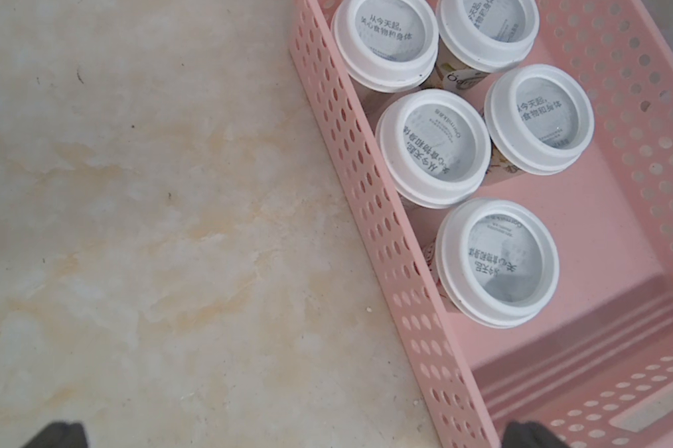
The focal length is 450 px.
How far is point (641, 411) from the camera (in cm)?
28.8
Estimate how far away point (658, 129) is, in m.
0.33
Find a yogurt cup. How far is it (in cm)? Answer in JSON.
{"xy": [431, 130], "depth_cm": 27.9}
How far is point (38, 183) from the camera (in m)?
0.29
